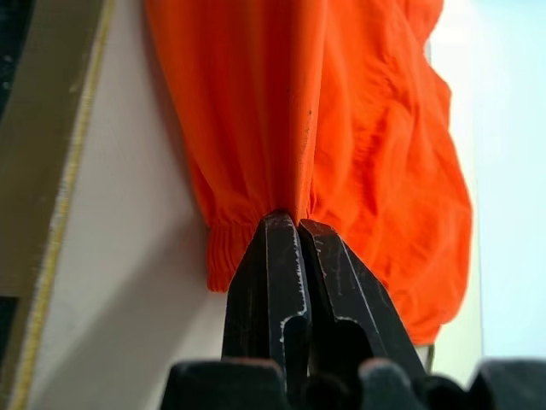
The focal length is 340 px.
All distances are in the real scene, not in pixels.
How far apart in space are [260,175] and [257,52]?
3.2 cm

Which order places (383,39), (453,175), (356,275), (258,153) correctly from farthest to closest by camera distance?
(453,175) → (383,39) → (258,153) → (356,275)

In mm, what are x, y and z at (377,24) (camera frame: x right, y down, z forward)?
(58, -97, 180)

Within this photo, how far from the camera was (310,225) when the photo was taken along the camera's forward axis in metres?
0.08

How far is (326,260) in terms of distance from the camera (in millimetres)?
68

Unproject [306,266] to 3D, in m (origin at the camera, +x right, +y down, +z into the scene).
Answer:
(0.008, 0.013, 0.072)

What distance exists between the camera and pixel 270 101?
8.6cm

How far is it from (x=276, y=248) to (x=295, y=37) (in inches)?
1.97

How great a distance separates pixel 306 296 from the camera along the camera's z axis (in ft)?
0.20

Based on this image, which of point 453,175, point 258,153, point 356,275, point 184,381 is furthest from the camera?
point 453,175

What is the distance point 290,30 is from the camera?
8.0 cm

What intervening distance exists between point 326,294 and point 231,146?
0.192ft

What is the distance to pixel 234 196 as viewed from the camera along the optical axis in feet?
0.35

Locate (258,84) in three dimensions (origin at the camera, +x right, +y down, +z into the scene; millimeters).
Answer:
(-3, -31, 87)

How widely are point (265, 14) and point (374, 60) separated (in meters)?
0.12

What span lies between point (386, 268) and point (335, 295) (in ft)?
0.48

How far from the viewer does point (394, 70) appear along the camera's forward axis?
0.19 m

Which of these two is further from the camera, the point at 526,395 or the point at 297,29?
the point at 297,29

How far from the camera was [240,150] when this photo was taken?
101 millimetres

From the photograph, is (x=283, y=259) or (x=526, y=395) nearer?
(x=526, y=395)

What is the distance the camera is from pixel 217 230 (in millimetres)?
115

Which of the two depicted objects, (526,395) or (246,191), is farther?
(246,191)

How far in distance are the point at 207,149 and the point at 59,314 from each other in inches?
2.39
